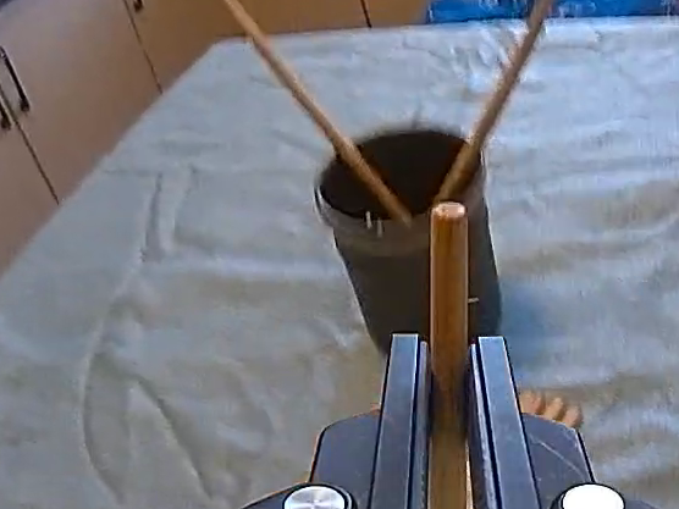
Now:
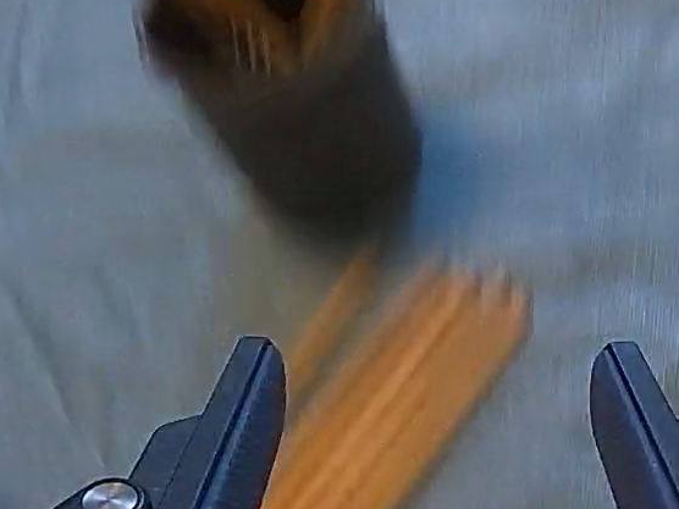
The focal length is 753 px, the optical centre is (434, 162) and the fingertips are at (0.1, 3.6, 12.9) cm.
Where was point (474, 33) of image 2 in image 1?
[541, 223]
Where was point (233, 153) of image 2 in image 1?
[356, 299]
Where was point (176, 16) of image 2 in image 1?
[335, 183]
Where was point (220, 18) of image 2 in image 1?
[367, 189]
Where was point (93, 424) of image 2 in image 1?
[229, 498]
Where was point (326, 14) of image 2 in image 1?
[451, 190]
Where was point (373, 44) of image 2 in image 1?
[477, 220]
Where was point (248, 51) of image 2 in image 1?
[386, 215]
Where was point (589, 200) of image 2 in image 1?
[624, 343]
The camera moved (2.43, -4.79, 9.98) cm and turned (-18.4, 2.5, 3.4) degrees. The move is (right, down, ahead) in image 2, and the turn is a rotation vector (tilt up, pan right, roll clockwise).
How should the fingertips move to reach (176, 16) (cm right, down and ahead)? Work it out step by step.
Match in image 1: (335, 183)
Lens distortion: too large to triangulate
Estimated depth ≈ 24.5 cm
Right of the camera ≈ -8.9 cm
Down from the camera ≈ -5.0 cm
Offset = (right, down, depth) − fingertips = (-8.9, -5.0, 24.5) − (0.1, 3.6, 12.9) = (-9.0, -8.6, 11.6) cm
Between the fingers? no
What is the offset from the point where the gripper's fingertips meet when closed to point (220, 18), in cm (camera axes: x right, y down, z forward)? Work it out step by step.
Match in image 1: (367, 189)
Lens distortion: too large to triangulate
Estimated depth ≈ 24.7 cm
Right of the camera ≈ -7.3 cm
Down from the camera ≈ -4.9 cm
Offset = (right, down, depth) − fingertips = (-7.3, -4.9, 24.7) − (0.1, 3.6, 12.9) = (-7.4, -8.5, 11.8) cm
Between the fingers? no
